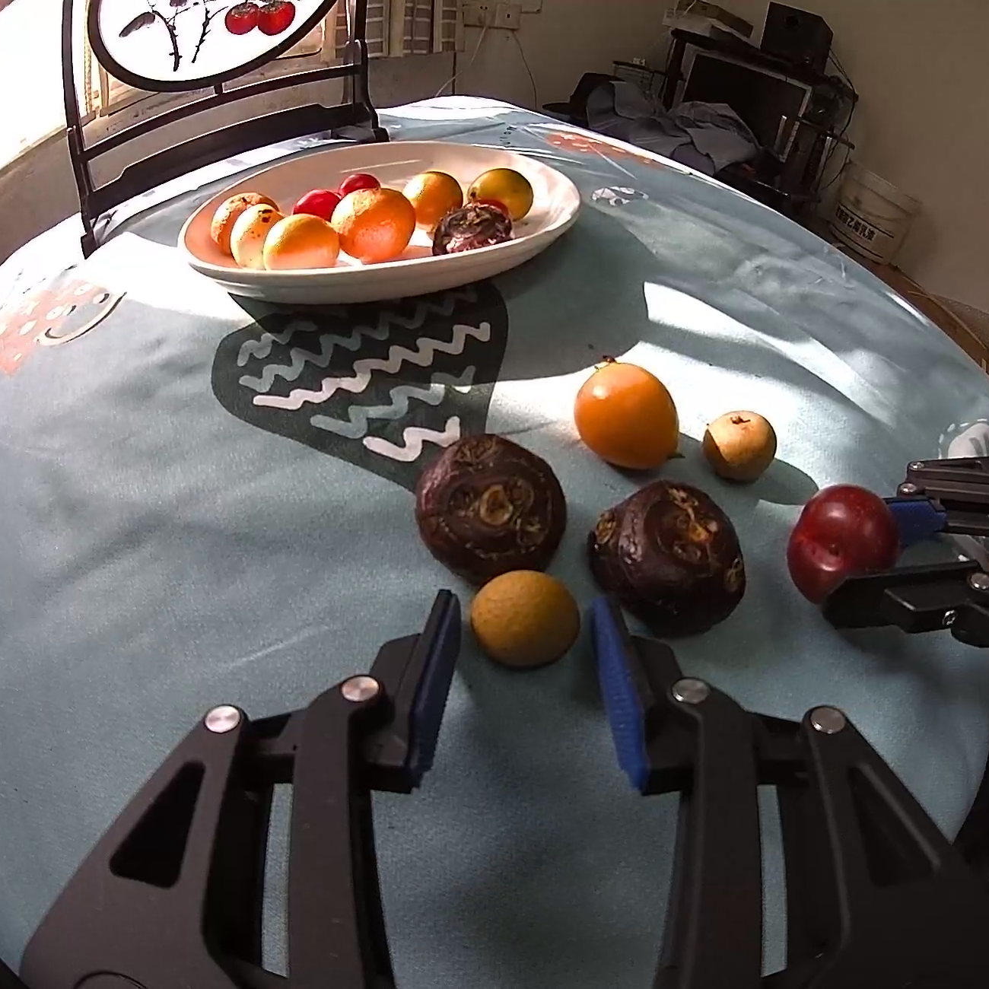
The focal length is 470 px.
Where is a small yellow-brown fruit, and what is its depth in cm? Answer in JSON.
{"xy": [525, 618], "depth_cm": 11.2}
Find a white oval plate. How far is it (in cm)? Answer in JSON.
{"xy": [523, 252], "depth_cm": 20.4}
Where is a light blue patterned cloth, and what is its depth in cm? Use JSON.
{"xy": [142, 495], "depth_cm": 13.6}
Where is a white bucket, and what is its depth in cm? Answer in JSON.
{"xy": [869, 213], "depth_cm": 87.1}
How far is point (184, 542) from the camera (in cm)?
12.9
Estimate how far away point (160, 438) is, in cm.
15.3
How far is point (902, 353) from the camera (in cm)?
25.9
